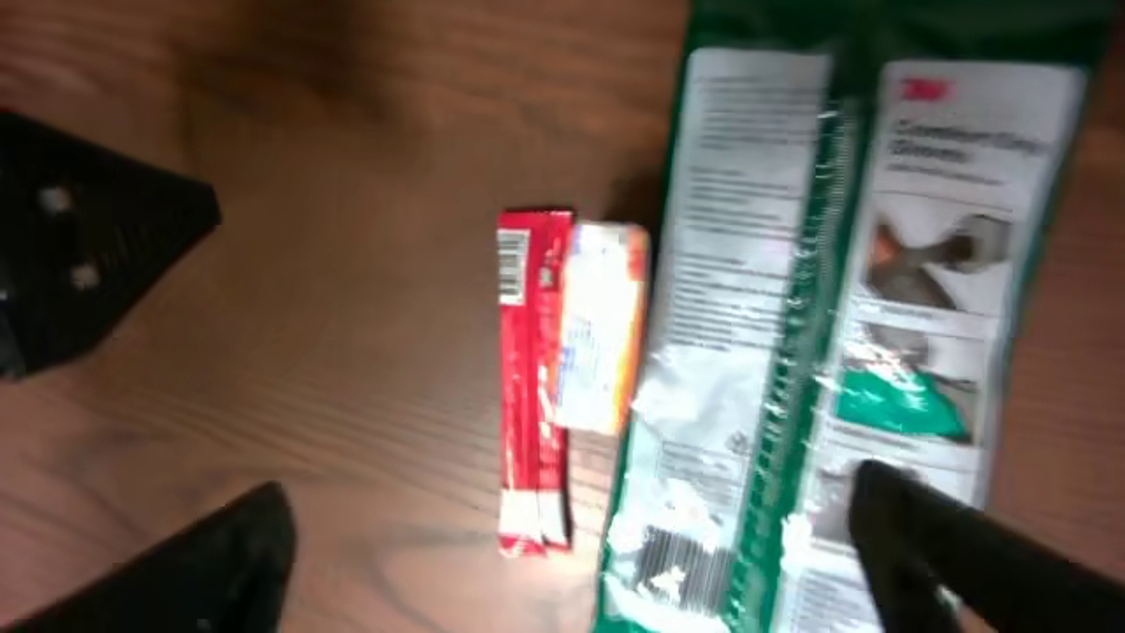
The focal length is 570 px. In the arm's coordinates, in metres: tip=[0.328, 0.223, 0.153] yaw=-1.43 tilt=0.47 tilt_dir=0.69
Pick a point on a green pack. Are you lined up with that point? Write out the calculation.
Green pack: at (862, 299)
Going straight down, the gripper lands at: (650, 387)
Offset right in the picture: about 0.078 m
Offset up in the picture: about 0.037 m
Picture right, in the arm's axes = (cos(yaw), sin(yaw)) = (cos(-1.43), sin(-1.43)) = (0.140, -0.990)
Picture up, in the arm's axes = (-sin(yaw), cos(yaw)) = (0.990, 0.140)
Move = offset right * picture right + offset up * picture up = 0.078 * (0.140, -0.990) + 0.037 * (0.990, 0.140) = (0.048, -0.072) m
Target = tip + move = (0.328, 0.223) + (0.048, -0.072) = (0.376, 0.151) m
Length of the move = sqrt(0.048^2 + (-0.072)^2) = 0.087 m
Lined up (within 0.02 m)? 0.087 >= 0.02, so no
